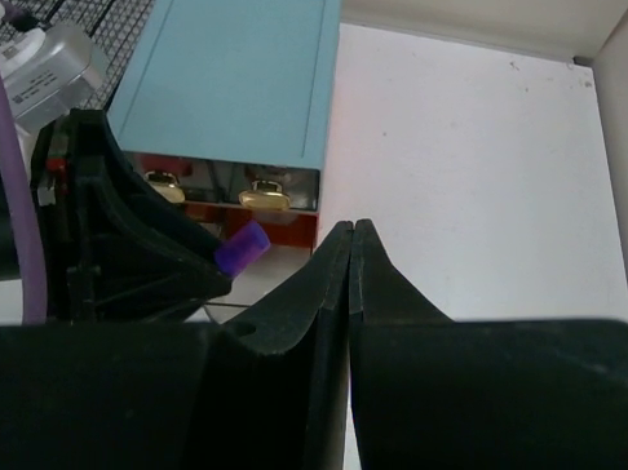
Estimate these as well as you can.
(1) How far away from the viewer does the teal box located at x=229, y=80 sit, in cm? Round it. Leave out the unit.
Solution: 41
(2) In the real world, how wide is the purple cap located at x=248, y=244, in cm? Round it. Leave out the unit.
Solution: 2
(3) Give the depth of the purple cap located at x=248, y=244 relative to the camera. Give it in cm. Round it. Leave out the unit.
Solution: 32
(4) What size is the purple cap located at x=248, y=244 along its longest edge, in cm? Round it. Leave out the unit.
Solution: 4
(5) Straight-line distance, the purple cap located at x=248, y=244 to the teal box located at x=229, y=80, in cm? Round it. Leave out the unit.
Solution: 15
